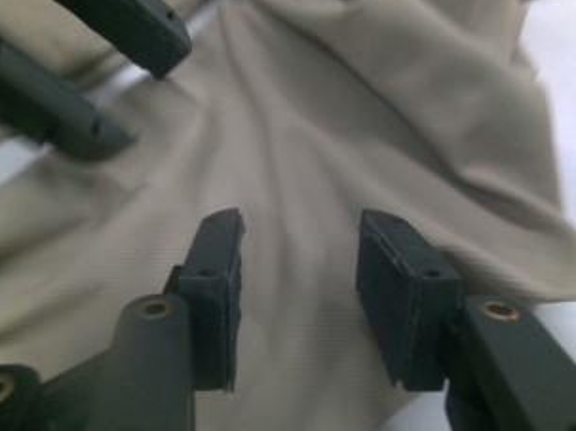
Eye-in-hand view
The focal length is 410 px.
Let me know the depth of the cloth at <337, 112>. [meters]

Roughly 0.132m.

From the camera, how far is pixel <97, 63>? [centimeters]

16.2cm from the camera.

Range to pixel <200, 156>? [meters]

Around 0.122m.

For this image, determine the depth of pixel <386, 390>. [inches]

Roughly 3.5in.

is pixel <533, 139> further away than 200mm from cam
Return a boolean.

False

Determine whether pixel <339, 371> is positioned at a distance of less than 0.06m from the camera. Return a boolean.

False

